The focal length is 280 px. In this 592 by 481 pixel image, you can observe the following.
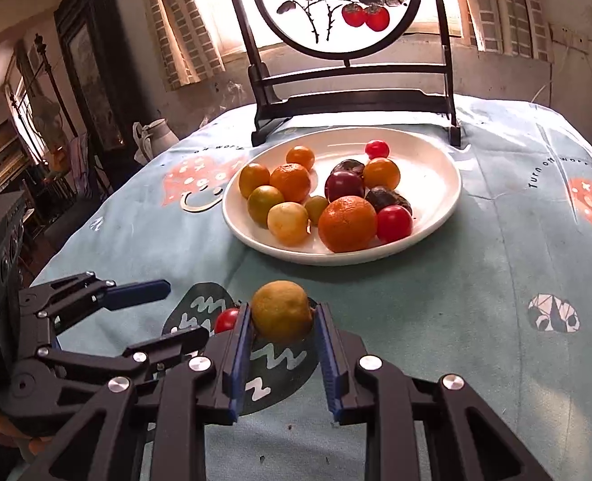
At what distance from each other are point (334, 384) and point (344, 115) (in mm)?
514

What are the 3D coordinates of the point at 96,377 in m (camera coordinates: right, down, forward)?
(-0.092, 0.064, 0.092)

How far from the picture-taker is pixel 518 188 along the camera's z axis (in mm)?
231

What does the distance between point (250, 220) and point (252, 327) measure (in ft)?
0.593

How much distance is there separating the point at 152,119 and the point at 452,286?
1.765 metres

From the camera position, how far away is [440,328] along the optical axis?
0.163 meters

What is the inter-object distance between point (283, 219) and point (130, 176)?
1.689 metres

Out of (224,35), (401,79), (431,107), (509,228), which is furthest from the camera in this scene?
(224,35)

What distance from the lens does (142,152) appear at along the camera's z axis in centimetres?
106.2

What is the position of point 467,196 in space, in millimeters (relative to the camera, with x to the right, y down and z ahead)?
(182, -47, 251)

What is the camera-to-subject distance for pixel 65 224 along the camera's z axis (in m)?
1.400

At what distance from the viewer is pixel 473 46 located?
586mm

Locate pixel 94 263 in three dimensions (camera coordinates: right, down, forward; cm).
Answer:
(-28.6, 3.3, 31.8)

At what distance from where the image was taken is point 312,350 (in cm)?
18.0

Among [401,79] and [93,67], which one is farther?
[93,67]

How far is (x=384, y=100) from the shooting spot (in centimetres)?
41.4

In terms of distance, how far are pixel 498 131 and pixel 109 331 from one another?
1.963 feet

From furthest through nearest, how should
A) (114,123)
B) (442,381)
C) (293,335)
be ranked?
(114,123) → (293,335) → (442,381)

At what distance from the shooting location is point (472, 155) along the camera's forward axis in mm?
306

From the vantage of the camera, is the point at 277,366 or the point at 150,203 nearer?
the point at 277,366

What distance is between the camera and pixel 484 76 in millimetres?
709

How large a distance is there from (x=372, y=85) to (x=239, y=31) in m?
0.675

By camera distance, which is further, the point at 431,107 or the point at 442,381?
the point at 431,107
